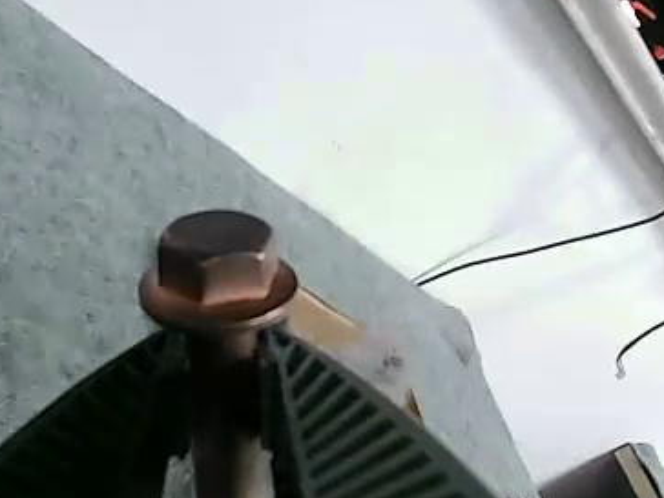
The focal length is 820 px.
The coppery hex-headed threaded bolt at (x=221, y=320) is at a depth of 11 cm.
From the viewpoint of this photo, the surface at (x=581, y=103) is 72 cm away.
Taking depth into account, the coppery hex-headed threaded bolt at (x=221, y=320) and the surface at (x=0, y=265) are 24 cm apart.
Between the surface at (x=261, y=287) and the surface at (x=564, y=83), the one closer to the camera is the surface at (x=261, y=287).
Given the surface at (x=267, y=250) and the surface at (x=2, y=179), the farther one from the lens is the surface at (x=2, y=179).
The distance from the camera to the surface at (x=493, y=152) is 74 cm.
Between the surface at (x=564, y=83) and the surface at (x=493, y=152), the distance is 8 cm.
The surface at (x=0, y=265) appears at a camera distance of 32 cm.
